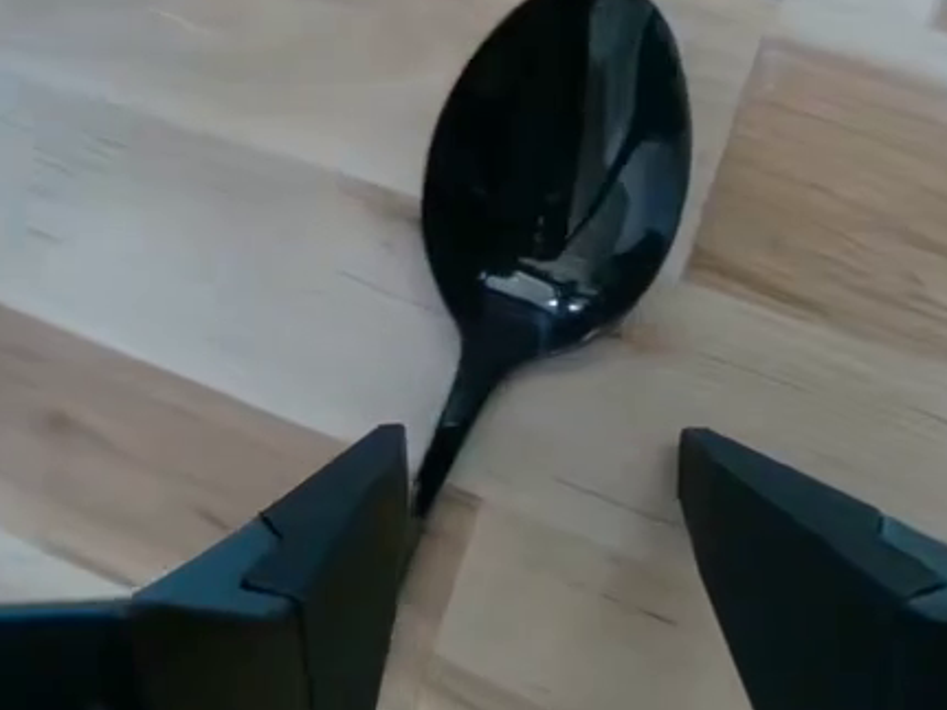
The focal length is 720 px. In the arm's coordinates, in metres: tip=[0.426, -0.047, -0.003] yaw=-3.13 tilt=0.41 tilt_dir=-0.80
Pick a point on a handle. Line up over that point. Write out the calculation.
Handle: pixel (444, 431)
Going straight down, the gripper lands at: (571, 449)
Error right in the image ~ -0.020 m
Error up in the image ~ 0.002 m
Image right, in the arm's axes = (cos(yaw), sin(yaw)) = (cos(-3.13), sin(-3.13)) = (-1.000, -0.012)
Image up, in the arm's axes = (-sin(yaw), cos(yaw)) = (0.012, -1.000)
Move = error right * image right + error up * image up = -0.020 * (-1.000, -0.012) + 0.002 * (0.012, -1.000) = (0.020, -0.002) m
Goal = tip + move = (0.426, -0.047) + (0.020, -0.002) = (0.446, -0.049) m
Length of the move = sqrt(0.020**2 + (-0.002)**2) = 0.02010 m
Lined up already (within 0.02 m)? 0.02010 >= 0.02, so no
